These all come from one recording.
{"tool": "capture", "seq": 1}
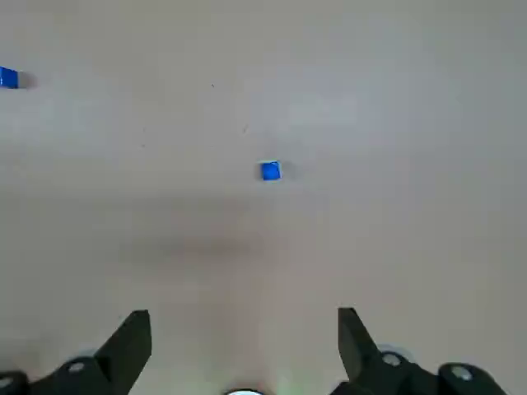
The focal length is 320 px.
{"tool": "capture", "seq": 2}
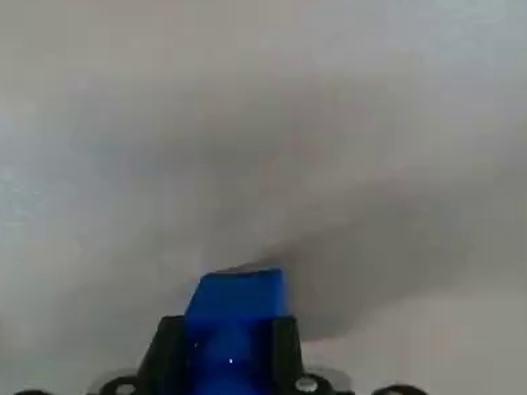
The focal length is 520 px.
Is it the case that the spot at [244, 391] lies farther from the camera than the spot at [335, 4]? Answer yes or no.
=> No.
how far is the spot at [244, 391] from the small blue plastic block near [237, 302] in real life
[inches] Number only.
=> 1.4
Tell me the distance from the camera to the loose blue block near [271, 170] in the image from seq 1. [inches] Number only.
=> 22.2
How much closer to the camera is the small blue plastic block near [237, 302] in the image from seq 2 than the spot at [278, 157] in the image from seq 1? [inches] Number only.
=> 17.4
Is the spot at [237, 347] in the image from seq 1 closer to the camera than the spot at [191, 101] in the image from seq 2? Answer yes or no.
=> No.
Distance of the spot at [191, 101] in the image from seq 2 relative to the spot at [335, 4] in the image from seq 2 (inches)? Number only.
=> 2.3
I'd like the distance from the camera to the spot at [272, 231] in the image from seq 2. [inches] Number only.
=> 7.5
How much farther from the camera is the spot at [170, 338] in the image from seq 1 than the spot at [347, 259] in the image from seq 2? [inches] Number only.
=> 18.8
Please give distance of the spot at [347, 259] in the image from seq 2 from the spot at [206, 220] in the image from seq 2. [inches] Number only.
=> 2.1
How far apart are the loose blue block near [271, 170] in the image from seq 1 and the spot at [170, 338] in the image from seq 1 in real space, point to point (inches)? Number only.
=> 16.3
